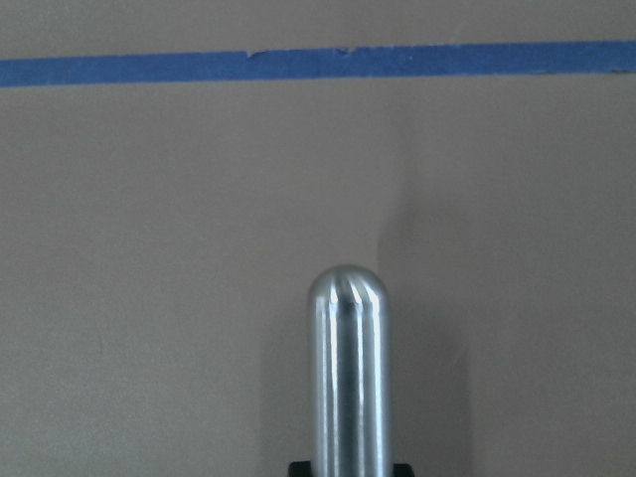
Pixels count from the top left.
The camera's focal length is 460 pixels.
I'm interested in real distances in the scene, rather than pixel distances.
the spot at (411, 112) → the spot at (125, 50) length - 104mm
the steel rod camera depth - 154mm
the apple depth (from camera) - no apple in view
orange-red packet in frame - no
